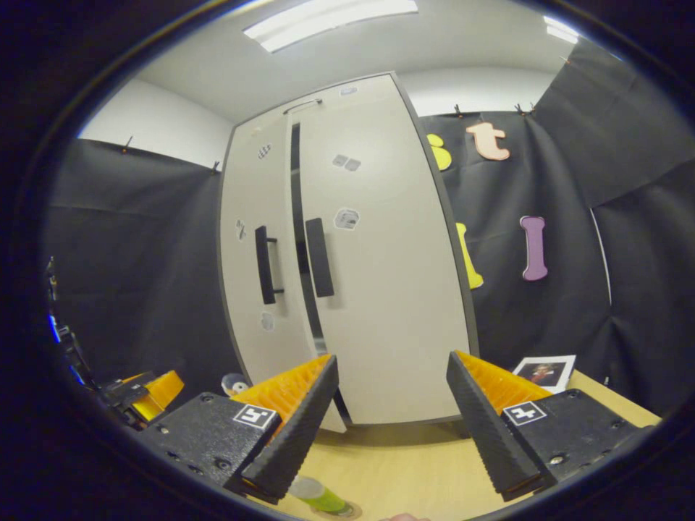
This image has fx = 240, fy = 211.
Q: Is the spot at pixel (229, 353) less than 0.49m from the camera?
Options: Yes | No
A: No
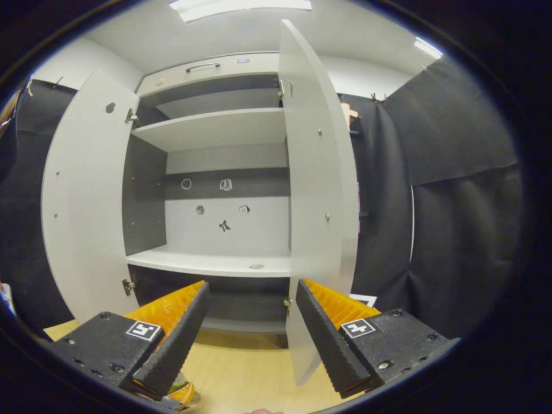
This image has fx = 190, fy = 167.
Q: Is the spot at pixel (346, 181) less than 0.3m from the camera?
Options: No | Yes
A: Yes
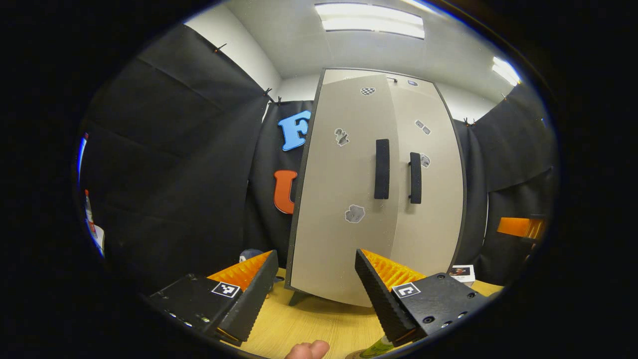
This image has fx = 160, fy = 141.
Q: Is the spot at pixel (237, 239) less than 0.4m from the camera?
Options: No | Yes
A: No
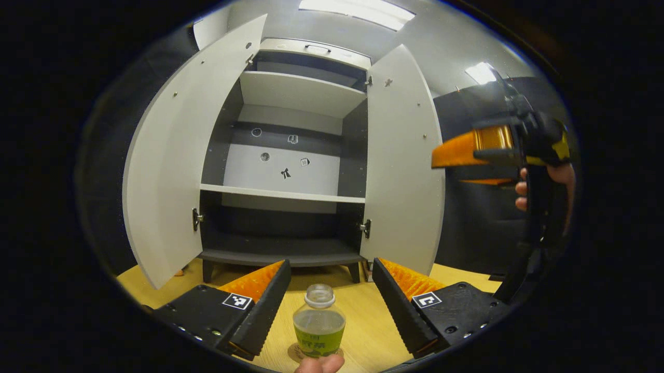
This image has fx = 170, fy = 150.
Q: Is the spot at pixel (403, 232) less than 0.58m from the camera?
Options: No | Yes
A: Yes
